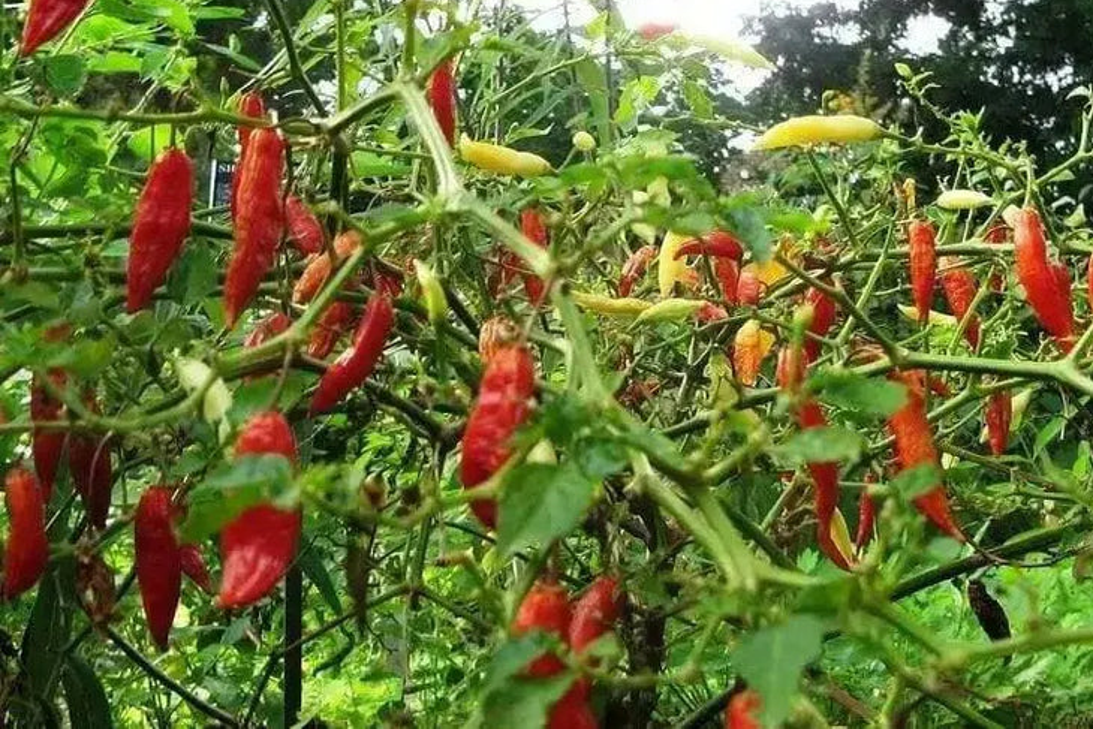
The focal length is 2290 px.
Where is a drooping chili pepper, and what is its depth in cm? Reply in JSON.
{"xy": [255, 220], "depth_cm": 81.6}
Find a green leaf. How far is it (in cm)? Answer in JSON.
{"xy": [541, 505], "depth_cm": 60.2}
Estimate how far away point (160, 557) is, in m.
0.823
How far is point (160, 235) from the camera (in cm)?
81.6
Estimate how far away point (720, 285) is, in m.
1.046
